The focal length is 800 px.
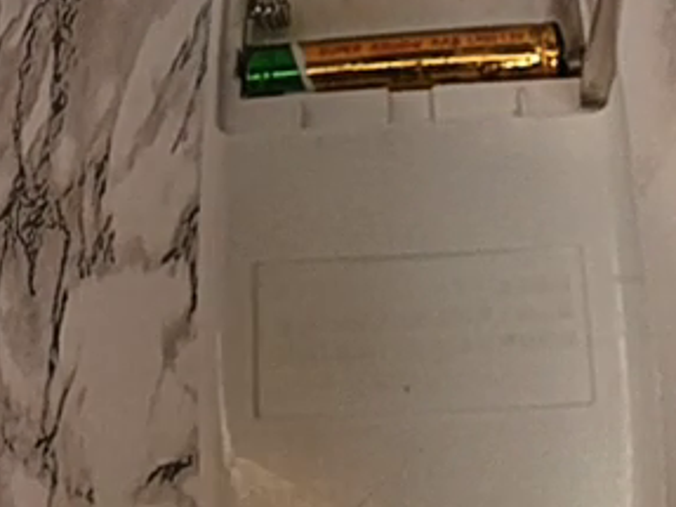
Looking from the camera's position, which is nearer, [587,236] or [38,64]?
[587,236]

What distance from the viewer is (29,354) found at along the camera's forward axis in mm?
152

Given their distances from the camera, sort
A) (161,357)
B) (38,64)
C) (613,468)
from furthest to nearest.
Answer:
(38,64)
(161,357)
(613,468)

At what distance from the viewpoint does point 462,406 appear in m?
0.09

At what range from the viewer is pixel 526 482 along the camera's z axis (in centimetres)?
8.2

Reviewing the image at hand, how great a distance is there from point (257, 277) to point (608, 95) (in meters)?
0.05

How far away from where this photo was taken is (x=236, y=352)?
9.1 cm

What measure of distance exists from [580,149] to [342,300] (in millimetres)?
33

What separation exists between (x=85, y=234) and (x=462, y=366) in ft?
0.30

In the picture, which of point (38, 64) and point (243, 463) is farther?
point (38, 64)

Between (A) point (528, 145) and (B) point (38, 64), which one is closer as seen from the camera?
(A) point (528, 145)

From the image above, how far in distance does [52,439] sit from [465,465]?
0.10 metres

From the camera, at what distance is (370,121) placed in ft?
0.32

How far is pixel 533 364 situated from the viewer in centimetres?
8.5

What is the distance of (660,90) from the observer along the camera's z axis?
0.364 feet

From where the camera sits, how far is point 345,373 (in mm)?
88

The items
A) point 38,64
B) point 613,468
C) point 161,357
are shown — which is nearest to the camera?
point 613,468

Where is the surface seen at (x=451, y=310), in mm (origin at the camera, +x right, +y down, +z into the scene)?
(13, 6, 88)

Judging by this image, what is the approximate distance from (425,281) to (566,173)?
21mm

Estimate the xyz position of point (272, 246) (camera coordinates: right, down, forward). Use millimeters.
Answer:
(-8, -1, 93)

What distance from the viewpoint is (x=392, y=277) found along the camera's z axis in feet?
0.29

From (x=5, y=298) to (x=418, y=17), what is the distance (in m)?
0.10

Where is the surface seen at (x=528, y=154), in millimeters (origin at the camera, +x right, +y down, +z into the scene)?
(22, -12, 91)
